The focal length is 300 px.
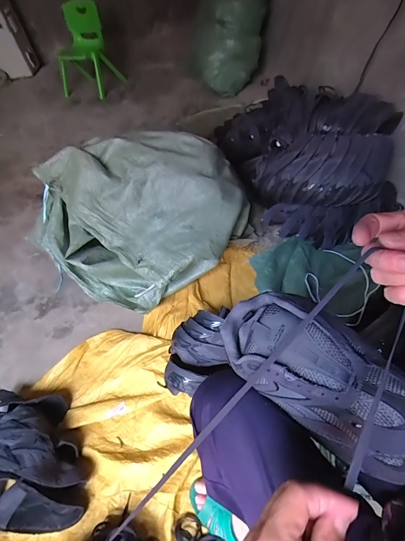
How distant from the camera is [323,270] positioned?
104.9 centimetres

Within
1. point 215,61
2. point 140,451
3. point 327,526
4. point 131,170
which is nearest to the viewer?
point 327,526

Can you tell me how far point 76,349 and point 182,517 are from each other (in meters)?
0.532

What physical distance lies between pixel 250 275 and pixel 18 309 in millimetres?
840

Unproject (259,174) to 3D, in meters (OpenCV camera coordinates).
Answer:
(0.199, -0.331, 1.038)

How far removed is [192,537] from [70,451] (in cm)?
33.3

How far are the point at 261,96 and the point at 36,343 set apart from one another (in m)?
1.979

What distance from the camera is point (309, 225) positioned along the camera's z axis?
1.067 m

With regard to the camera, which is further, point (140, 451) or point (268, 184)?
point (268, 184)

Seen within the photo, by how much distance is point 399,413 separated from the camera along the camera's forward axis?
29.6 cm

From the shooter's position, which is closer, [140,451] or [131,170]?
[140,451]

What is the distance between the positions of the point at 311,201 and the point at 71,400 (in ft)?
3.169

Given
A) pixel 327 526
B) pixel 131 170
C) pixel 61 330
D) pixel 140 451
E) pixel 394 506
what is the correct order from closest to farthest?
pixel 327 526 → pixel 394 506 → pixel 140 451 → pixel 131 170 → pixel 61 330

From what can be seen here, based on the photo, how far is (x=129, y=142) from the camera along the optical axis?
913 millimetres

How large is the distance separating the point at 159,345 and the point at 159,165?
0.546 m

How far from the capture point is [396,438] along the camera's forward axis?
298 millimetres

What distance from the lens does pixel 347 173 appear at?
3.100ft

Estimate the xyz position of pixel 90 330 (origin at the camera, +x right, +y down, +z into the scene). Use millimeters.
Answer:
(-377, 202, 1010)

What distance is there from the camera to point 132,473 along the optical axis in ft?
2.306

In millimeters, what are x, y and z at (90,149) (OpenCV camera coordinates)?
(-336, -363, 897)

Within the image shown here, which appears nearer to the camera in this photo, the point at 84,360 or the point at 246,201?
the point at 84,360

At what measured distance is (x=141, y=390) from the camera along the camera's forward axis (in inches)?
33.00

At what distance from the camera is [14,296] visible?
111.8 centimetres
